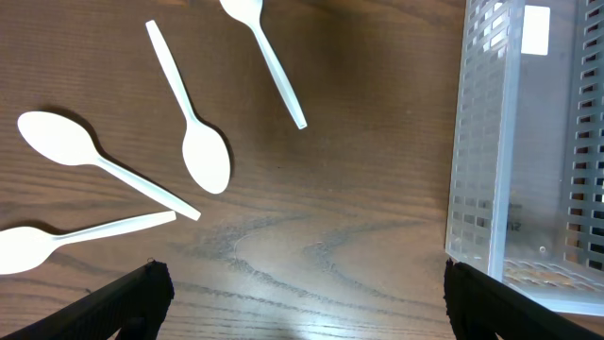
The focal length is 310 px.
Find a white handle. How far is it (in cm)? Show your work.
Location: (135, 180)
Edge pixels: (97, 161), (199, 216)
Span in the image = √((199 − 97)² + (216 − 161)²) = 116 px
Actual span ≈ 10.3 cm
Distance from the camera = focal length × actual span / span in the image = 310 × 10.3 / 116 = 27.5 cm
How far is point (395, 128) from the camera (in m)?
0.28
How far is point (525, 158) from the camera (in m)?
0.28
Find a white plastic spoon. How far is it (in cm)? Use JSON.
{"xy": [28, 245], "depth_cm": 26.9}
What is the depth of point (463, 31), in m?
0.29
